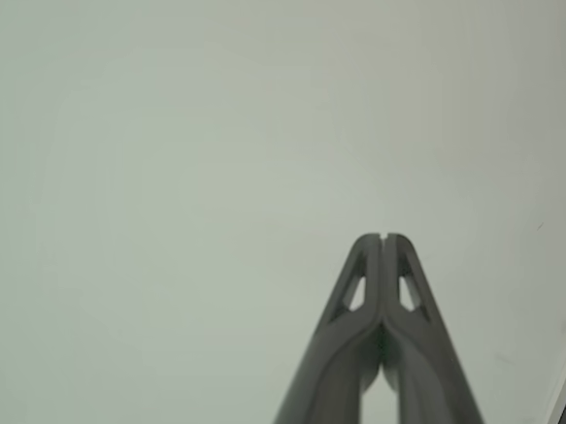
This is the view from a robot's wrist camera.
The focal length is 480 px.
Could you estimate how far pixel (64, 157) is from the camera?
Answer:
Around 71.2 cm.
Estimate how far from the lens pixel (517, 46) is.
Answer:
Around 55.0 cm.
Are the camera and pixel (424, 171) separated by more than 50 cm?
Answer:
Yes.
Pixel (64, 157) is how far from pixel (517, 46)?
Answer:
Around 61.4 cm.
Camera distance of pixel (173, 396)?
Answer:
Around 91.9 cm.
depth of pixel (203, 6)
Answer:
Around 59.2 cm.
